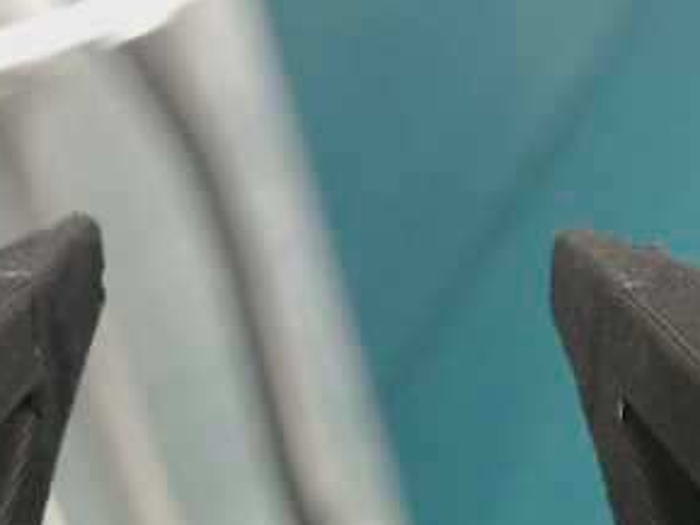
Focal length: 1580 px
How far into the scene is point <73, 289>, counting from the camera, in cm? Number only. 14.2
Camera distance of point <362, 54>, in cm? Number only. 30.0
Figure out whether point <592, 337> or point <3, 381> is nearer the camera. point <3, 381>
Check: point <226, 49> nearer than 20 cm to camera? no
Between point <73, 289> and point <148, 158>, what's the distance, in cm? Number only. 11.7
